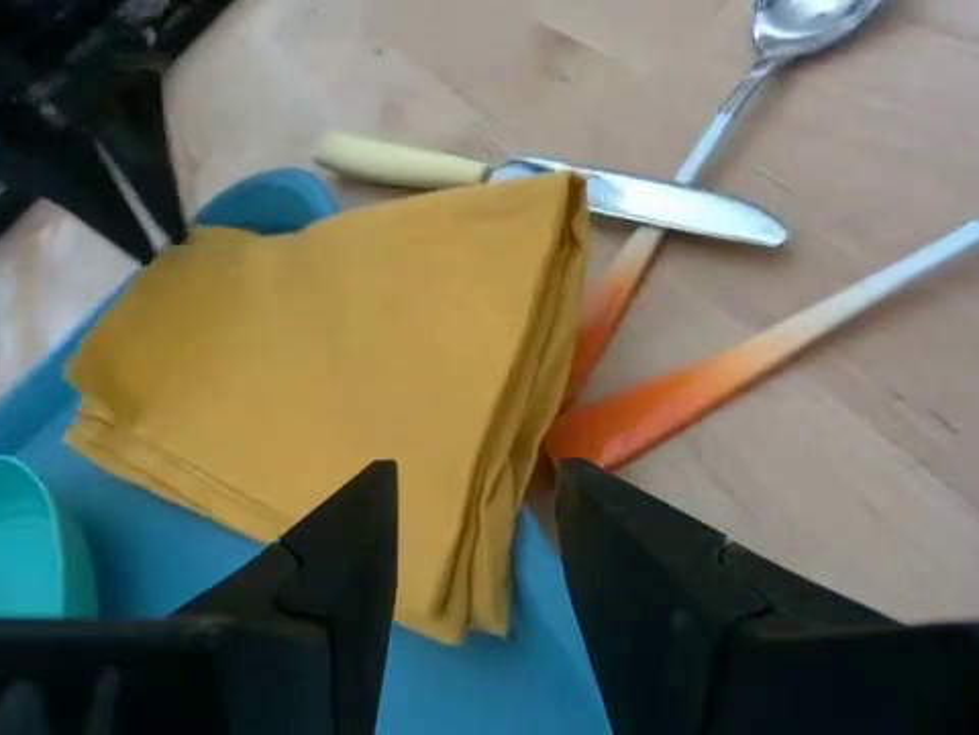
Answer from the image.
Q: Pushing the pale handle at (x=390, y=158) over toward the spoon at (x=786, y=31): right or left, camera view?
A: right
Q: From the camera's spot, on which side of the orange handle at (x=735, y=378) should I tell someone to look for the pale handle at (x=390, y=158), right or left?
A: left
Q: If a point cloud filter discards everything beyond a cutoff distance, which of the orange handle at (x=735, y=378) or the pale handle at (x=390, y=158) could survive while the other is cut?
A: the orange handle
Q: Were the orange handle at (x=735, y=378) dragged directly away from the gripper, would it drift left or right in this view?
A: right
